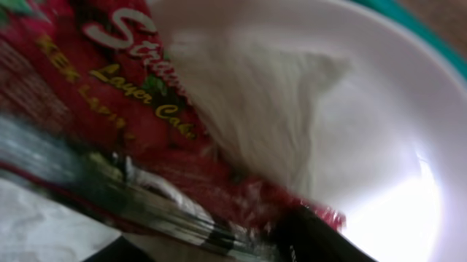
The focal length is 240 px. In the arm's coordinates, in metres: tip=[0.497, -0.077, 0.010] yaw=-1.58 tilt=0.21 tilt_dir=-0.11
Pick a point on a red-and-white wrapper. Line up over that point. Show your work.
Red-and-white wrapper: pixel (125, 94)
Going straight down, the gripper lands at: (231, 215)
Error right in the image: about -0.039 m
Error up in the image: about 0.048 m
Image right, in the arm's axes = (cos(yaw), sin(yaw)) = (cos(-1.58), sin(-1.58)) = (-0.009, -1.000)
Image up, in the arm's axes = (-sin(yaw), cos(yaw)) = (1.000, -0.009)
Move = error right * image right + error up * image up = -0.039 * (-0.009, -1.000) + 0.048 * (1.000, -0.009) = (0.048, 0.039) m
Goal = tip + move = (0.497, -0.077) + (0.048, 0.039) = (0.545, -0.038) m
Length of the move = sqrt(0.048^2 + 0.039^2) = 0.062 m
Lined up to begin with (within 0.02 m)? 0.062 >= 0.02, so no
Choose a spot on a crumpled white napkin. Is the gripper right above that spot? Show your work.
Crumpled white napkin: pixel (248, 116)
Going straight down, the gripper lands at: (231, 215)
Error right in the image: about 0.007 m
Error up in the image: about 0.039 m
Image right, in the arm's axes = (cos(yaw), sin(yaw)) = (cos(-1.58), sin(-1.58)) = (-0.009, -1.000)
Image up, in the arm's axes = (-sin(yaw), cos(yaw)) = (1.000, -0.009)
Move = error right * image right + error up * image up = 0.007 * (-0.009, -1.000) + 0.039 * (1.000, -0.009) = (0.039, -0.007) m
Goal = tip + move = (0.497, -0.077) + (0.039, -0.007) = (0.536, -0.084) m
Length of the move = sqrt(0.039^2 + (-0.007)^2) = 0.040 m
Lined up (within 0.02 m)? 0.040 >= 0.02, so no
